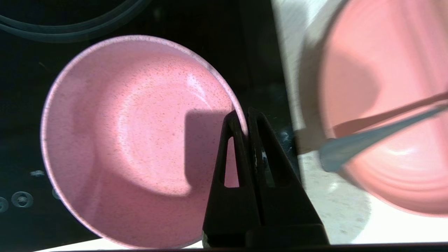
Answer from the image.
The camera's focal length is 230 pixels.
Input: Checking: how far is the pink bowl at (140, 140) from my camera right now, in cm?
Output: roughly 17.1 centimetres
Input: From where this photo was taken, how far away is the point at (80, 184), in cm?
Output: roughly 15.0 centimetres
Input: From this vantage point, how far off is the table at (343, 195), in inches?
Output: roughly 8.0 inches
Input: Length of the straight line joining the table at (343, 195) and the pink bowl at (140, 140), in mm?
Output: roughly 182 millimetres
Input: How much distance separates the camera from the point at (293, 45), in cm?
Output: roughly 19.0 centimetres
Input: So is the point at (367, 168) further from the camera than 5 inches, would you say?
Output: yes
